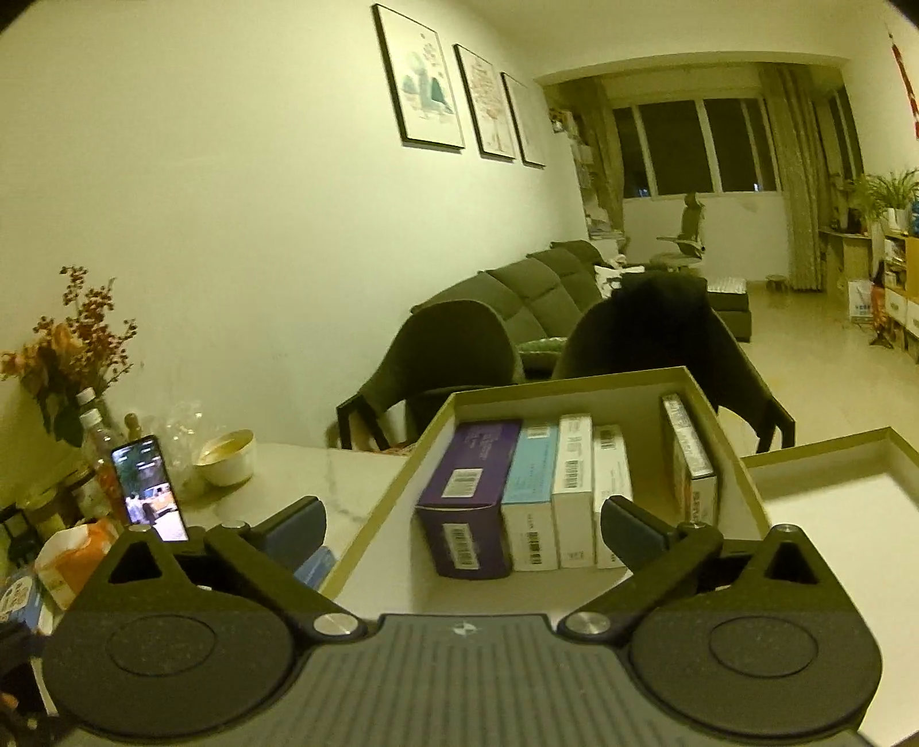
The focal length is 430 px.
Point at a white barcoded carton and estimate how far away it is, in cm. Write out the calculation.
Pixel: (572, 486)
Edge pixels: (552, 491), (592, 490)
Size in pixels = sqrt((592 - 552)^2 + (491 - 490)^2) = 40 px
Physical size: about 3.0 cm
Distance from the camera = focal length * physical size / size in pixels = 430 * 3.0 / 40 = 32.2 cm
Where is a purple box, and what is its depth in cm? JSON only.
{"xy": [458, 507], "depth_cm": 32.5}
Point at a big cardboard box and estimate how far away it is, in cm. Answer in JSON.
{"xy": [384, 574], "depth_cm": 27.8}
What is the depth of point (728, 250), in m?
3.61
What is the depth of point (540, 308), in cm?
193.8
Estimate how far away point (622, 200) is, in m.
3.96
